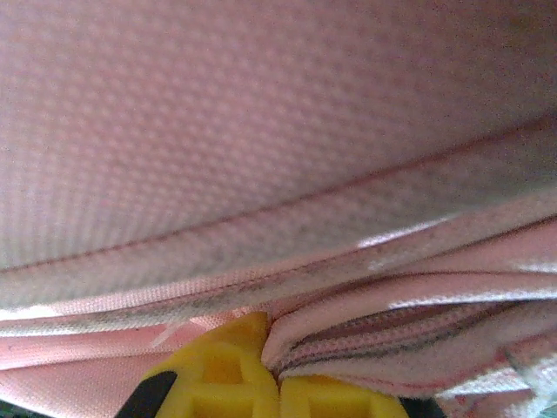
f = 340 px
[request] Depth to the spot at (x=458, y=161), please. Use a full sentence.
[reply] The spot at (x=458, y=161) lies at roughly 6.1 centimeters from the camera.
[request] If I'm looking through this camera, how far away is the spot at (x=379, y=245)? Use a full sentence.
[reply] The spot at (x=379, y=245) is at a depth of 6.8 centimeters.
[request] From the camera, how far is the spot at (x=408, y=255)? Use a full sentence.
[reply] Along the camera's viewing axis, the spot at (x=408, y=255) is 6.6 centimeters out.
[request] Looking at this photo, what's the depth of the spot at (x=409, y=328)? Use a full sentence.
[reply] The distance between the lens and the spot at (x=409, y=328) is 6.7 centimeters.
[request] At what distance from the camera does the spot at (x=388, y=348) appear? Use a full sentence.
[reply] The spot at (x=388, y=348) appears at a camera distance of 6.6 centimeters.
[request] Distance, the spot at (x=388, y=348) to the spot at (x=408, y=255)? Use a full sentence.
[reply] As the crow flies, the spot at (x=388, y=348) to the spot at (x=408, y=255) is 1.8 centimeters.
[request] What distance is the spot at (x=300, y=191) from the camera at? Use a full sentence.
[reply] The spot at (x=300, y=191) is at a depth of 6.5 centimeters.
